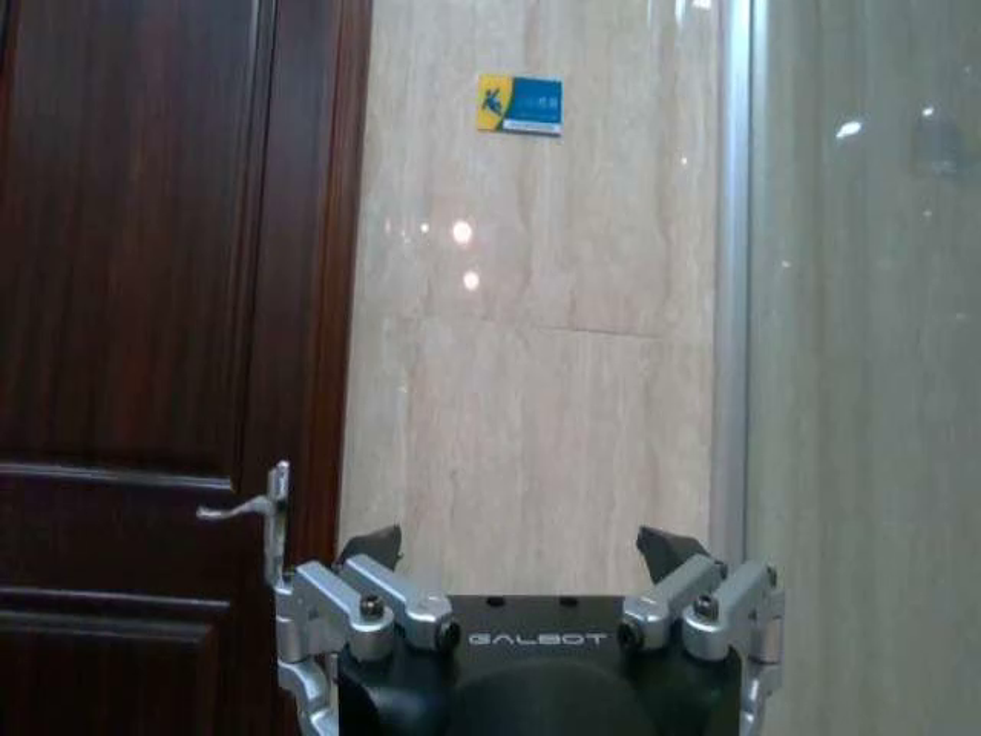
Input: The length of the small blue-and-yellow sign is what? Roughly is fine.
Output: 119 millimetres
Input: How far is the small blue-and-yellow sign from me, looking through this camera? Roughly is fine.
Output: 715 millimetres
